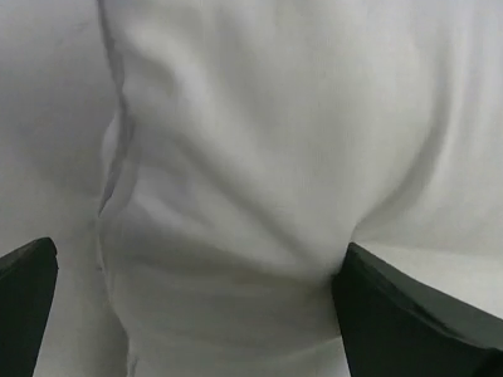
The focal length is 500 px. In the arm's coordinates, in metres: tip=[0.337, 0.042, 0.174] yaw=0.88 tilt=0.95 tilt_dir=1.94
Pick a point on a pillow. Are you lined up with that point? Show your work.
Pillow: at (367, 68)
Where the gripper would land if lowered straight down: (195, 249)
Error right in the picture ≈ 0.028 m
Error up in the picture ≈ 0.051 m
Picture right, in the arm's axes = (cos(yaw), sin(yaw)) = (cos(0.88), sin(0.88)) = (0.637, 0.771)
Picture up, in the arm's axes = (-sin(yaw), cos(yaw)) = (-0.771, 0.637)
Move = error right * picture right + error up * picture up = 0.028 * (0.637, 0.771) + 0.051 * (-0.771, 0.637) = (-0.021, 0.054) m
Goal = tip + move = (0.337, 0.042) + (-0.021, 0.054) = (0.316, 0.096) m
Length of the move = sqrt((-0.021)^2 + 0.054^2) = 0.058 m
Lined up (within 0.02 m)? 0.058 >= 0.02, so no
